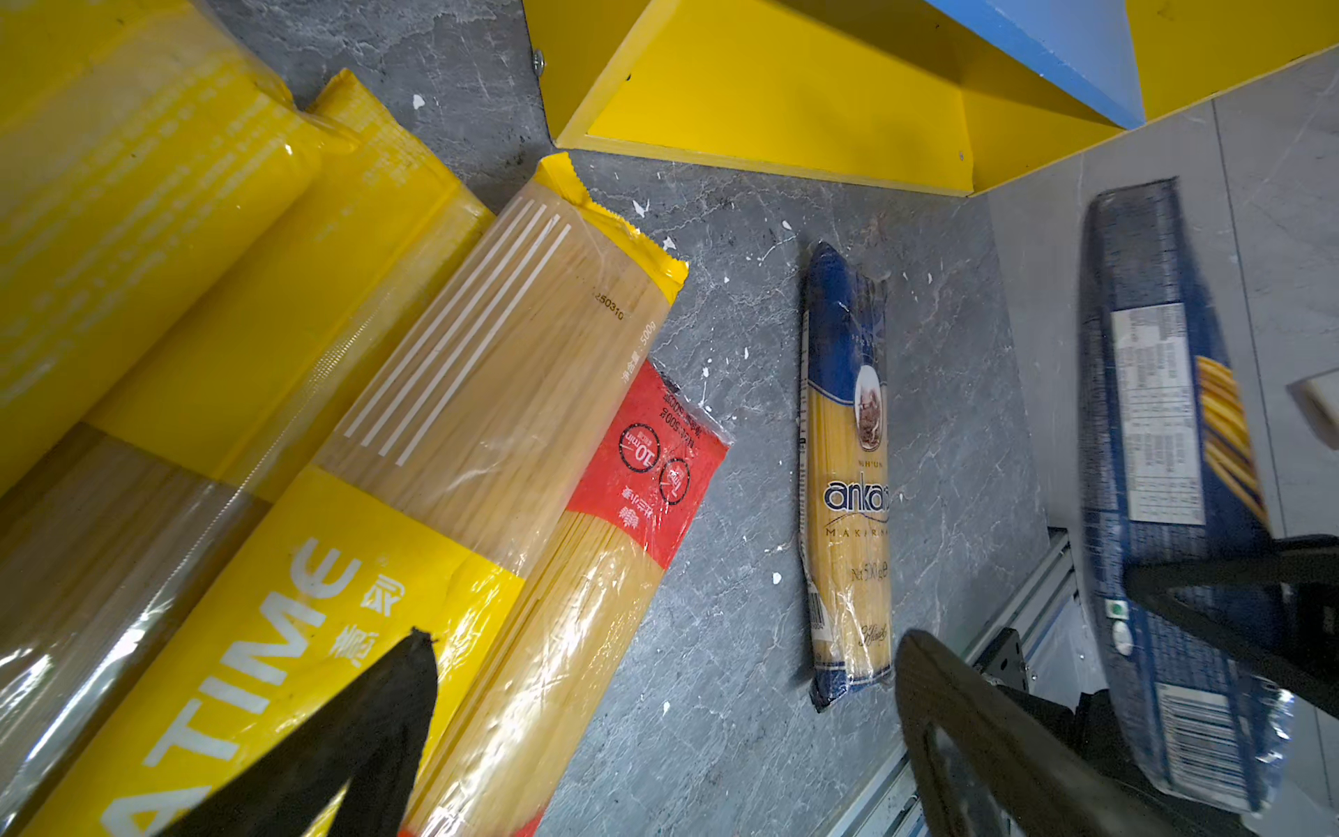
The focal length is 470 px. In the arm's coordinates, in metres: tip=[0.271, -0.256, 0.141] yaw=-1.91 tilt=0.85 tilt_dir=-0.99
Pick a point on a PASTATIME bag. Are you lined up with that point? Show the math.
PASTATIME bag: pixel (290, 623)
Where the gripper would land, going straight down: (522, 591)
Offset right in the image ≈ -0.065 m
Offset up in the image ≈ 0.000 m
Image right, in the arm's axes = (cos(yaw), sin(yaw)) = (cos(-1.91), sin(-1.91)) = (-0.333, -0.943)
Image up, in the arm's axes = (-sin(yaw), cos(yaw)) = (0.943, -0.333)
Move = offset right * image right + offset up * image up = -0.065 * (-0.333, -0.943) + 0.000 * (0.943, -0.333) = (0.022, 0.061) m
New position = tip + move = (0.271, -0.256) + (0.022, 0.061) = (0.293, -0.195) m
Distance to move = sqrt(0.022^2 + 0.061^2) = 0.065 m
Lined up (within 0.02 m)? 0.065 >= 0.02, so no
